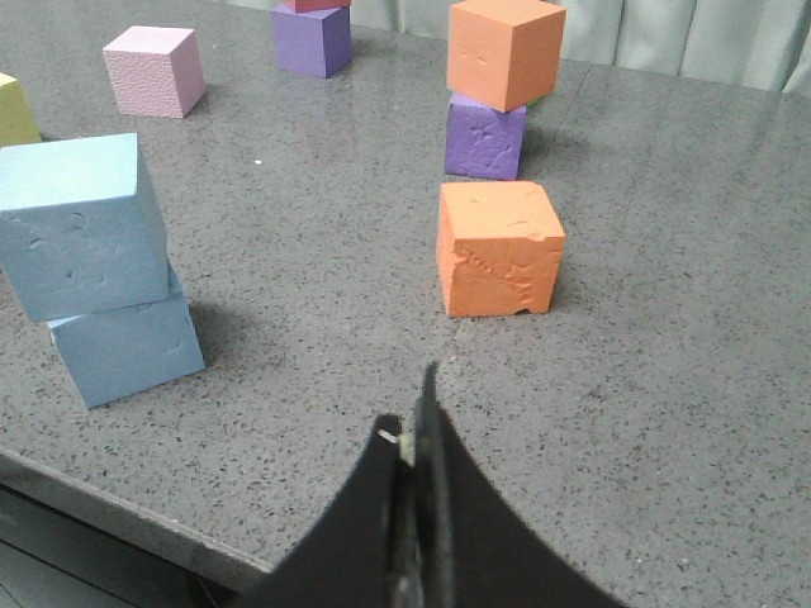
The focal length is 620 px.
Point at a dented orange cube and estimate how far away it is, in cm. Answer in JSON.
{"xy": [502, 237], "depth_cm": 34.4}
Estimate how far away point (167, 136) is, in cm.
55.3
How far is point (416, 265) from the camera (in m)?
0.419
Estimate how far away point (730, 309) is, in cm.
39.2
